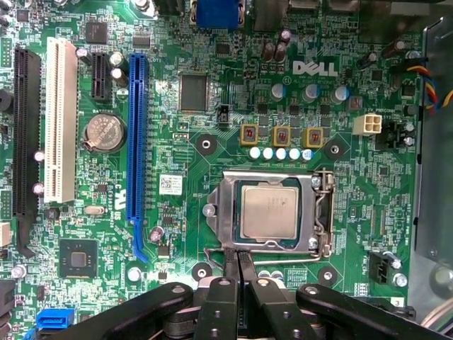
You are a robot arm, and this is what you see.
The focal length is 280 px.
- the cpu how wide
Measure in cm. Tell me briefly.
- Around 3.2 cm across.
